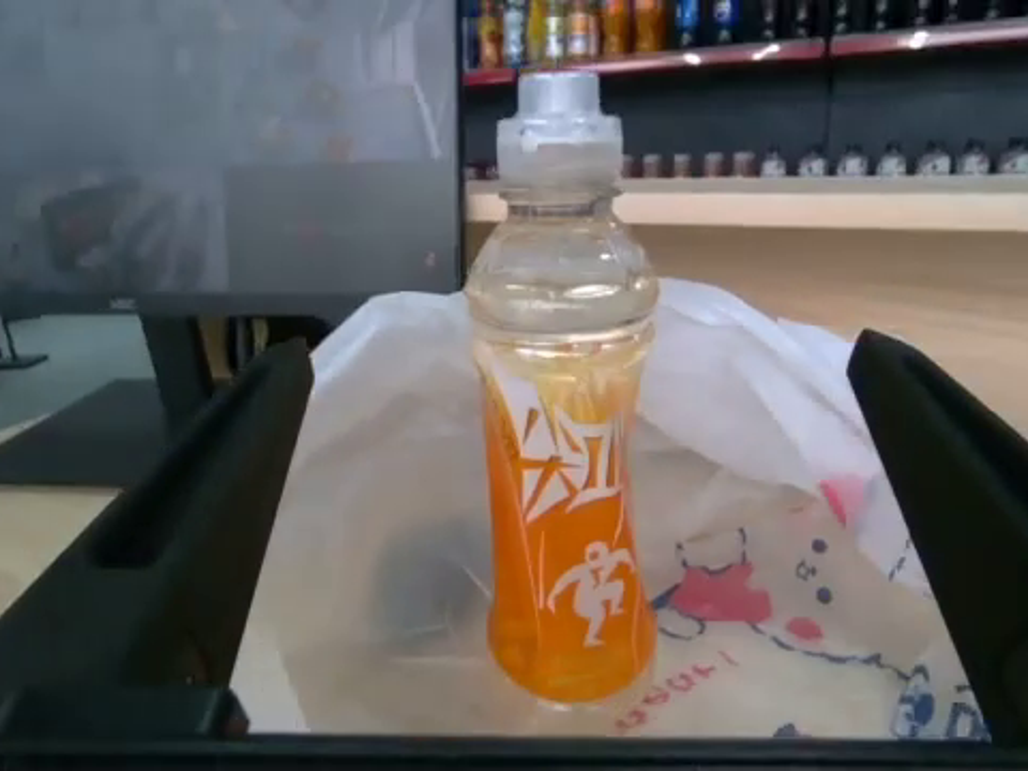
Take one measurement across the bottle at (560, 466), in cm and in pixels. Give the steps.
Actual span: about 21.8 cm
Edges: (559, 701), (563, 71)
Span in the image = sqrt((563 - 559)^2 + (701 - 71)^2) = 630 px
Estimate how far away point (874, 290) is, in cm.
47.6
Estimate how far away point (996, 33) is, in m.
1.218
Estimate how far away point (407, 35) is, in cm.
44.7
